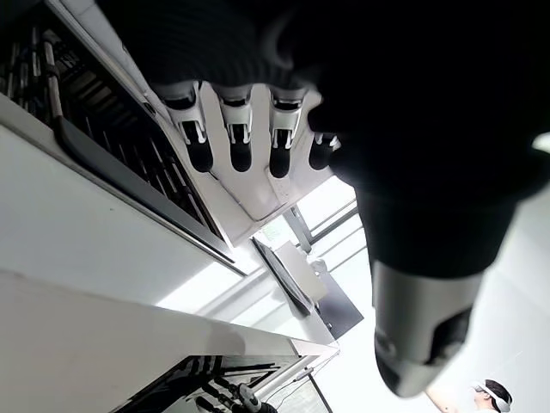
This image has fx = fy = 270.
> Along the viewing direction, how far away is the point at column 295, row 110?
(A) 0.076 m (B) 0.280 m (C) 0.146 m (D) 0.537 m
(C) 0.146 m
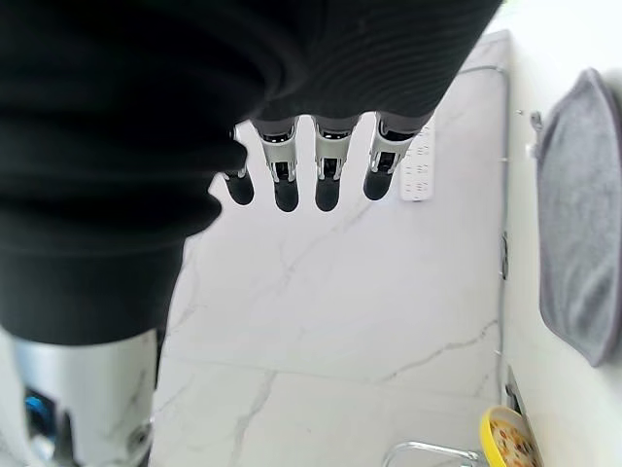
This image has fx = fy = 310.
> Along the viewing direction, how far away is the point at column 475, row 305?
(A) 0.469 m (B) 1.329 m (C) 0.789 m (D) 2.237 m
(C) 0.789 m
